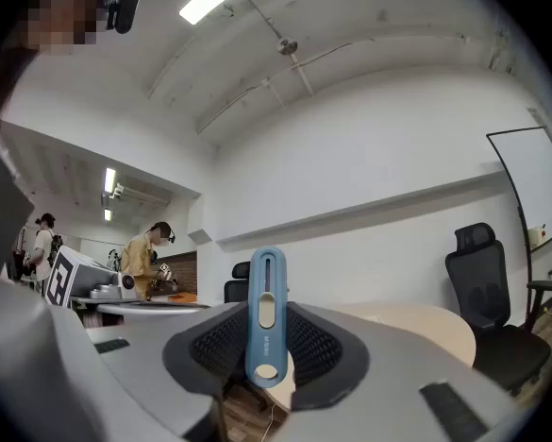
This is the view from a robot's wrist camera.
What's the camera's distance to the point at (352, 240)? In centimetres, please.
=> ~106.1 cm
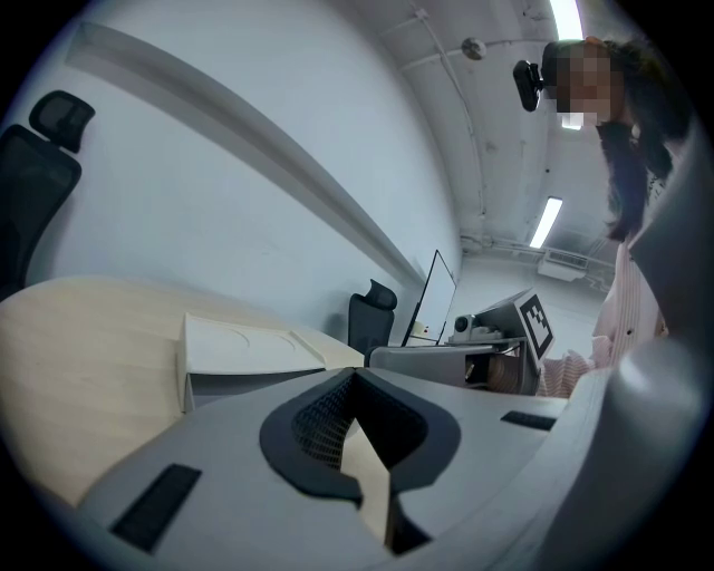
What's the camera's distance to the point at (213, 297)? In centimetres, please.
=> ~56.7 cm
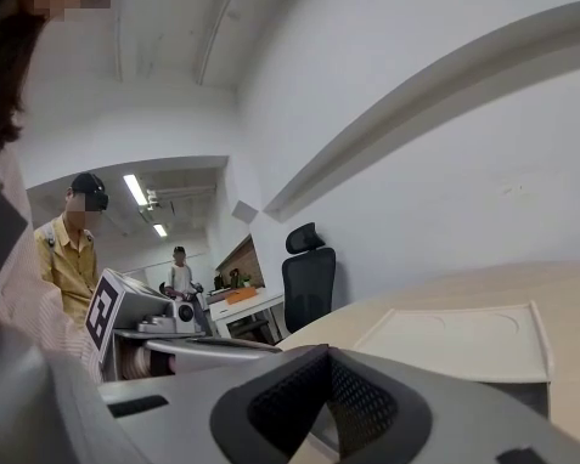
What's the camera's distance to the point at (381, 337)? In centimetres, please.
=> ~23.5 cm
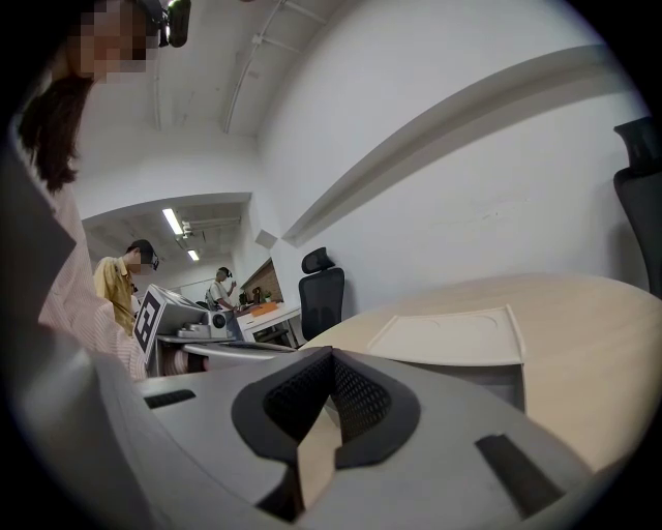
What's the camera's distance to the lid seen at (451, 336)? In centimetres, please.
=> ~20.2 cm
